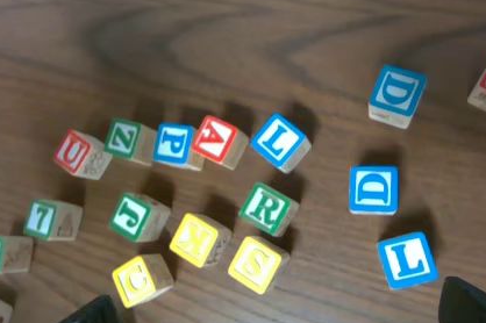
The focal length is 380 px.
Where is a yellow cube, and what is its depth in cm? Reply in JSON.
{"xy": [261, 259], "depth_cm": 26.2}
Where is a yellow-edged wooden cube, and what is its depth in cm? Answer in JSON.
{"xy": [200, 238], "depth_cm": 27.6}
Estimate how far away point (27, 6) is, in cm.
39.8
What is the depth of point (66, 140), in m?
0.321
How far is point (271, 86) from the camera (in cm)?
31.0
